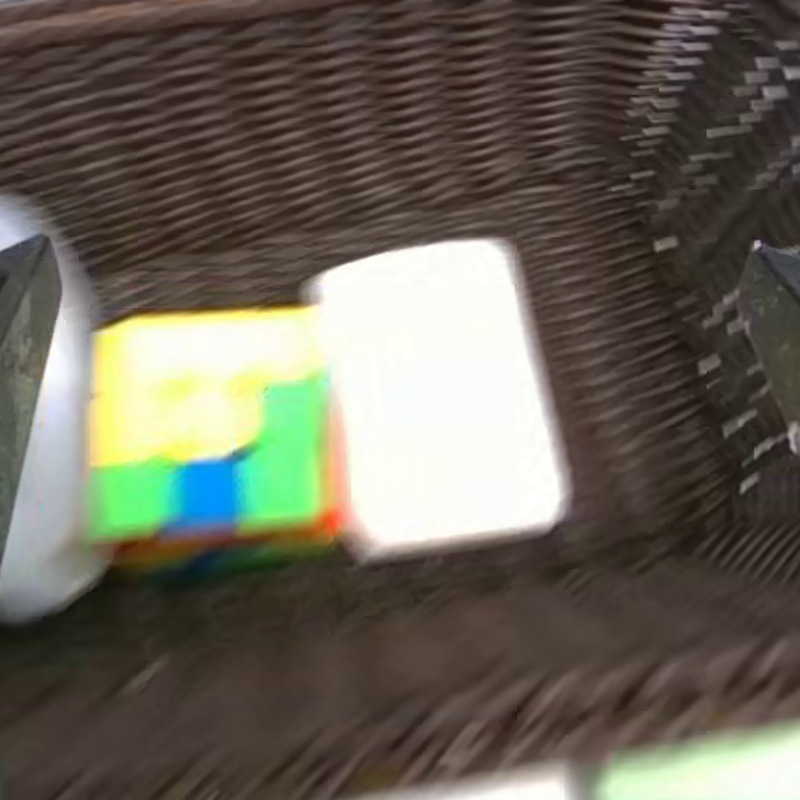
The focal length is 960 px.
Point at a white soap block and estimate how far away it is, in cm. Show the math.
Pixel: (436, 368)
Edge pixels: (415, 248), (461, 542)
Size in the image = √((461 - 415)² + (542 - 248)²) = 298 px
Actual size ≈ 9.7 cm
Distance = focal length × actual size / size in the image = 960 × 9.7 / 298 = 31.2 cm
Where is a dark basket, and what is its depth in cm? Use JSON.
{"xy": [581, 79], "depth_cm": 28.8}
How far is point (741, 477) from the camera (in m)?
0.278
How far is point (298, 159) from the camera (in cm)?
30.0
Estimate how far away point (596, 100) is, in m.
0.295
